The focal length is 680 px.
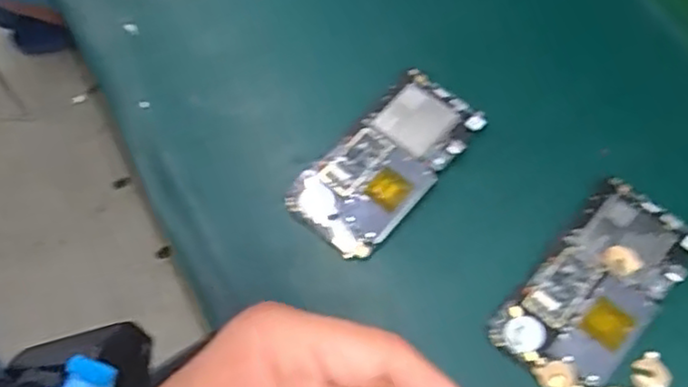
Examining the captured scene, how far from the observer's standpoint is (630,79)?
1.423 ft

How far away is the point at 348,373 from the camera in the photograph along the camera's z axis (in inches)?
9.66

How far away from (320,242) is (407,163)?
0.071m

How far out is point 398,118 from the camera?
1.423 ft

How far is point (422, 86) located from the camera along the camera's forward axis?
44.2 centimetres

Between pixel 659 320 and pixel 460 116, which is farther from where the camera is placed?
pixel 460 116

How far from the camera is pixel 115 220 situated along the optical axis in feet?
4.253

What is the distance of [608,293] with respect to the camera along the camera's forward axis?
36.8 cm

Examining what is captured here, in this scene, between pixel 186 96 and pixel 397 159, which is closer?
pixel 397 159

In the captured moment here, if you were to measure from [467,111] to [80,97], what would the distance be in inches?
43.51

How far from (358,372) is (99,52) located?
345 mm

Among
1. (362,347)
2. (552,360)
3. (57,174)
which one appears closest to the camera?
(362,347)

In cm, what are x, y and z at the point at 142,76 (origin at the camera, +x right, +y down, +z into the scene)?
(-13.7, -7.9, 47.9)

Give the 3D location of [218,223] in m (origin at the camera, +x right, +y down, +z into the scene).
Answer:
(-0.077, 0.018, 0.427)

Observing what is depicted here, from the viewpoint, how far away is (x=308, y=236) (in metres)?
0.411

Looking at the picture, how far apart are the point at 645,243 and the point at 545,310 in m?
0.071

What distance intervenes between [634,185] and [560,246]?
61 millimetres

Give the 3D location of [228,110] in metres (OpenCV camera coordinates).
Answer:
(-0.076, -0.055, 0.460)

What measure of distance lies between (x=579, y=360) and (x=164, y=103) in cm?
30.9

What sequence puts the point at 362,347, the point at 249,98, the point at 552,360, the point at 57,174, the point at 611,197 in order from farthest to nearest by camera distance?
the point at 57,174
the point at 249,98
the point at 611,197
the point at 552,360
the point at 362,347

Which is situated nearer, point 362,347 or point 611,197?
point 362,347

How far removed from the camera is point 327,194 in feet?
1.368

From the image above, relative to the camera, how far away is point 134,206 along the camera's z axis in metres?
1.300
